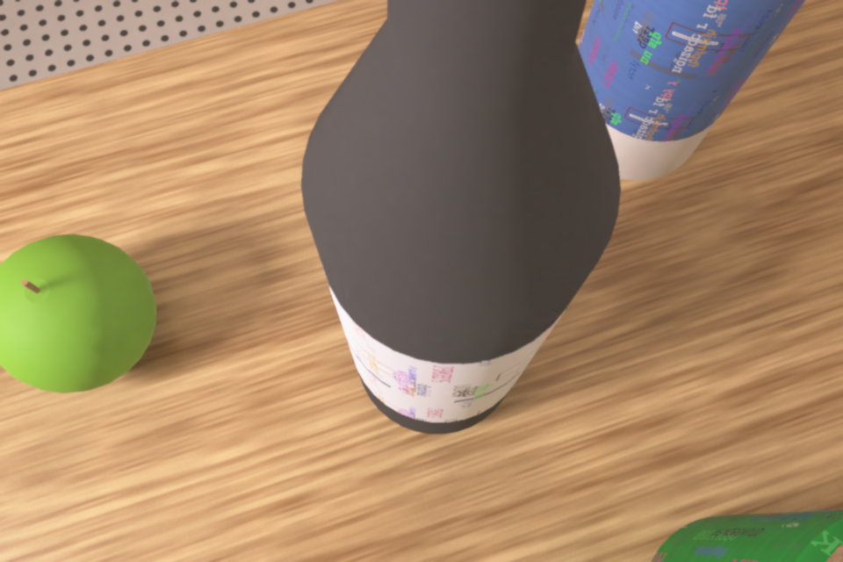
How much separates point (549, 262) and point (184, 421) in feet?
0.789

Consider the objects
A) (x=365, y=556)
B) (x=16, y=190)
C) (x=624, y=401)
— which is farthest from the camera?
(x=16, y=190)

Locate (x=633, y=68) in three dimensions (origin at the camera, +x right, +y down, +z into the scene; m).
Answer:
(0.088, -0.088, 0.305)

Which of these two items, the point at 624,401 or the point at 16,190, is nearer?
the point at 624,401

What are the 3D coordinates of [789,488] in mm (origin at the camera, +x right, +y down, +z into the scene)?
(167, 94, 332)

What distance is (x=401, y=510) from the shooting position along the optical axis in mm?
327

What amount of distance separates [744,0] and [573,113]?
0.529 feet

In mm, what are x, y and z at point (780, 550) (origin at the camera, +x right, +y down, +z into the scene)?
(106, 79, 216)

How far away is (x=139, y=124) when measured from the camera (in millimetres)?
389

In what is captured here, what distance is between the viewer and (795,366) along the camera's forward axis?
0.351 m

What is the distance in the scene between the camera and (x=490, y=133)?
0.404ft

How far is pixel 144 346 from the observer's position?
0.323 meters

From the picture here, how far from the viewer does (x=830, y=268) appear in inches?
14.45

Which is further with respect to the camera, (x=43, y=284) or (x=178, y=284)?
(x=178, y=284)

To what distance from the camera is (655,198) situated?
1.241 ft

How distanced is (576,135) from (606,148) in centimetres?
2.3

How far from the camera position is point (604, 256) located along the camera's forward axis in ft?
1.206

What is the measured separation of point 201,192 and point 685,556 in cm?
27.9

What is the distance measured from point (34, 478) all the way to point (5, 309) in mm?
87

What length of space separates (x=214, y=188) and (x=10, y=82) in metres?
1.270

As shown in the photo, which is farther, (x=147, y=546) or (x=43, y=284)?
(x=147, y=546)

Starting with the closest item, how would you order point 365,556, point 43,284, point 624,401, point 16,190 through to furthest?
point 43,284, point 365,556, point 624,401, point 16,190

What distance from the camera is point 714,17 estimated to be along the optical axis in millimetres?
262
